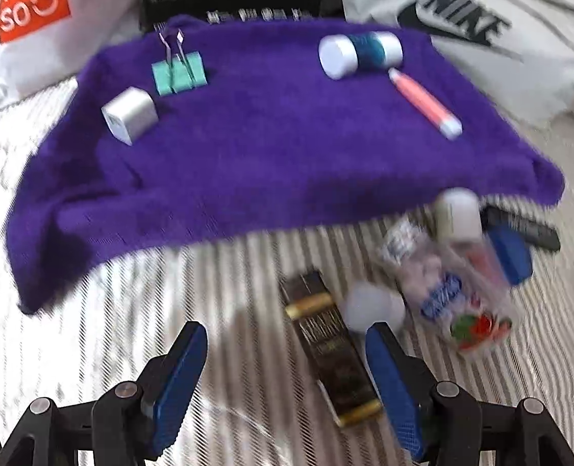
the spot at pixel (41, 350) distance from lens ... 4.9 inches
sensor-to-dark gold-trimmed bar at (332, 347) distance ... 5.2 inches
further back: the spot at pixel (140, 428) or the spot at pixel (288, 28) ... the spot at pixel (288, 28)
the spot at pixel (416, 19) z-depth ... 10.2 inches
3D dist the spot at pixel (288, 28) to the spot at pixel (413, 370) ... 11.6 inches
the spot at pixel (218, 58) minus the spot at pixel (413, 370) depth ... 6.9 inches
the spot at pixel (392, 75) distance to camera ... 9.8 inches
